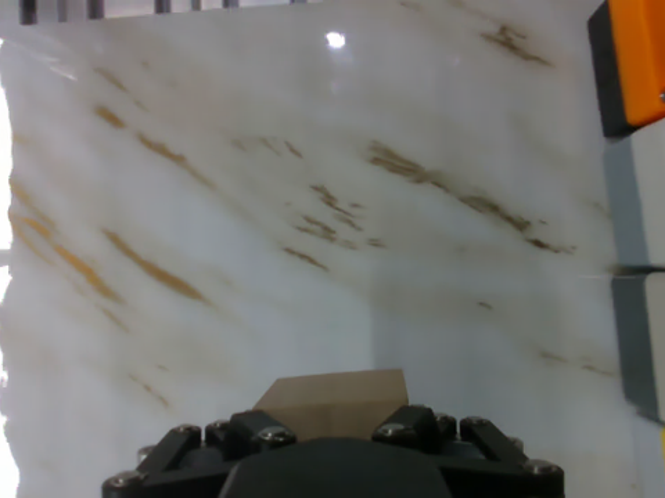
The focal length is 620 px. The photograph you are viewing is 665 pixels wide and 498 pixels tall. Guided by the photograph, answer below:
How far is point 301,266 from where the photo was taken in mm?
359

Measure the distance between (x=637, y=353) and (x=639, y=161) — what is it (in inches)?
3.89

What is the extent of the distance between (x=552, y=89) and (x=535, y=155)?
0.040m

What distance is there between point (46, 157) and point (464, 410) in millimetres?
280

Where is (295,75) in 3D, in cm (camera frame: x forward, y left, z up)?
(36.3, 2.1, 10.1)

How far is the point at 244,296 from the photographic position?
0.359 meters

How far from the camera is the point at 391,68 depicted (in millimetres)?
361

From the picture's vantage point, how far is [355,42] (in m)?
0.362

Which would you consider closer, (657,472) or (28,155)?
(657,472)

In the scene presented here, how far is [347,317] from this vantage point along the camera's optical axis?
35.7cm

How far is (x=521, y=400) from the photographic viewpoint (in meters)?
0.351

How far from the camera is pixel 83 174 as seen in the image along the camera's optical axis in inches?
14.40

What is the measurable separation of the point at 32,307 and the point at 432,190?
23.9 centimetres

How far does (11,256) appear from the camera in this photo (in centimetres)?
36.5

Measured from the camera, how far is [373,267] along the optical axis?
357 mm

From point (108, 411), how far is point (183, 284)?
0.083m

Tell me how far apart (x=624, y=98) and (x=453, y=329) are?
0.499 ft

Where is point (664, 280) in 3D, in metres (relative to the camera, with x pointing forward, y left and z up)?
(0.290, -0.154, -0.014)

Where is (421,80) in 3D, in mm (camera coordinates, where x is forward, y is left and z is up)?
(360, -52, 97)
